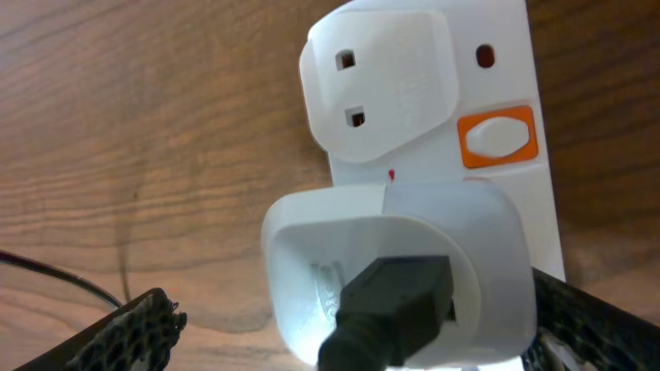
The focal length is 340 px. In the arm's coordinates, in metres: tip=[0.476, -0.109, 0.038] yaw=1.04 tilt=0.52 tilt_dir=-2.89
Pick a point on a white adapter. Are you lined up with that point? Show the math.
White adapter: pixel (418, 75)
Going straight down, the gripper lands at: (326, 306)
Error right in the picture ≈ 0.023 m
Error up in the picture ≈ 0.066 m
Picture right, in the arm's axes = (cos(yaw), sin(yaw)) = (cos(1.04), sin(1.04)) = (0.506, 0.862)
Picture up, in the arm's axes = (-sin(yaw), cos(yaw)) = (-0.862, 0.506)
Move = error right * picture right + error up * picture up = 0.023 * (0.506, 0.862) + 0.066 * (-0.862, 0.506) = (-0.045, 0.053) m
New position = tip + move = (0.476, -0.109) + (-0.045, 0.053) = (0.431, -0.056) m
Distance to move = sqrt((-0.045)^2 + 0.053^2) = 0.070 m
Lined up (within 0.02 m)? 0.070 >= 0.02, so no
